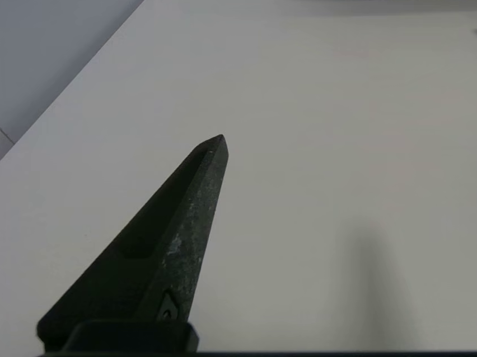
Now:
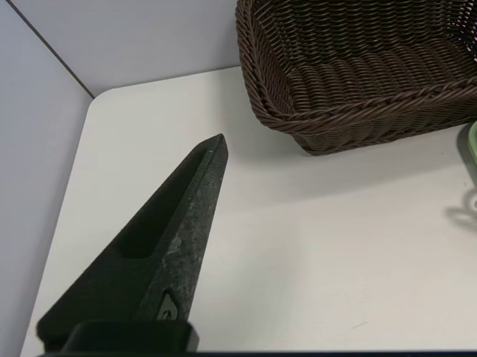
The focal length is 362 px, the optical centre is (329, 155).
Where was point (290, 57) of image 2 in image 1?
out of view
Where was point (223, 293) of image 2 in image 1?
[259, 57]
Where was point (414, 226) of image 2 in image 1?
[443, 36]
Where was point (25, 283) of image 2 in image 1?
[95, 40]
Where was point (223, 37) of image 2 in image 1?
out of view
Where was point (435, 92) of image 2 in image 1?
out of view
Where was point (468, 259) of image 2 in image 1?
out of view
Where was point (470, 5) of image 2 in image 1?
out of view
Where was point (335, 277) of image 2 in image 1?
[363, 56]
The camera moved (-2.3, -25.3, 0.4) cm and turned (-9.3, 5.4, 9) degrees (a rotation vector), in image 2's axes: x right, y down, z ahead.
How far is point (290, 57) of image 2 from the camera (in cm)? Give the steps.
Same point in image 1: out of view, so can't triangulate
Depth by eye ≈ 44.2 cm
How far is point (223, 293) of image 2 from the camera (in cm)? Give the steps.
Same point in image 1: (259, 57)
Lens distortion: small
Without the rotation = (259, 57) rotated by (9.3, -5.4, -9) degrees = (197, 3)
Shift in y = 3 − 293 = -290 px
Pixels from centre = 3 − 155 = -152 px
Depth = (focal length × move down − pixels from centre × move ahead) ÷ shift = (362 × (-25.3) − (-152) × 0.4) ÷ (-290) = (-9158.6 − (-60.8)) ÷ (-290) = -9097.8 ÷ (-290) = 31.4 cm
